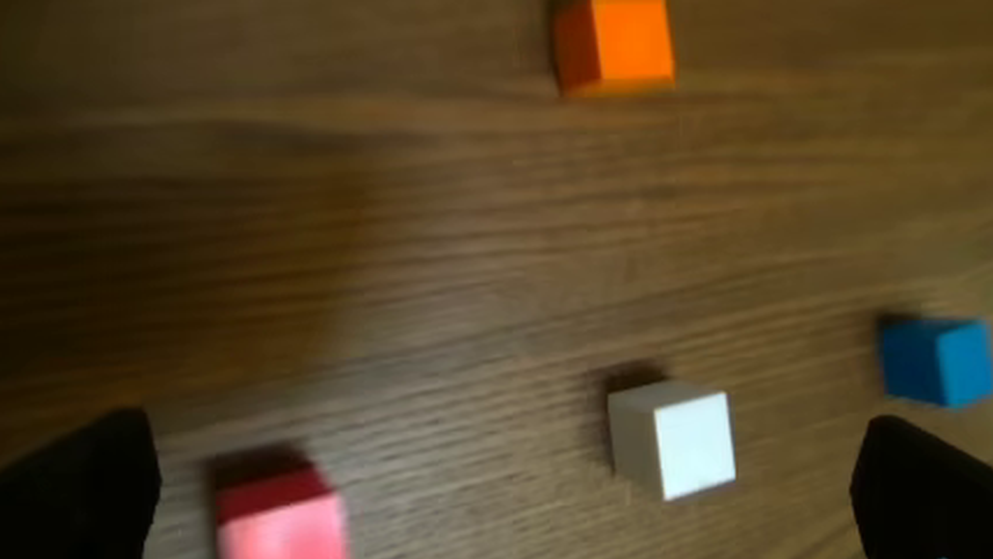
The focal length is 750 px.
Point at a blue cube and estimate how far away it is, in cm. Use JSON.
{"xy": [933, 351], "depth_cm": 26.0}
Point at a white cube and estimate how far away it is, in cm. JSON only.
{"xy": [669, 416], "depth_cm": 21.5}
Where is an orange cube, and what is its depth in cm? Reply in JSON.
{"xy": [613, 40], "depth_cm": 22.1}
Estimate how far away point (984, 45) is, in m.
0.325
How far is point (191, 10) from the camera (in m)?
0.201
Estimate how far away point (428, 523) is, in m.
0.207
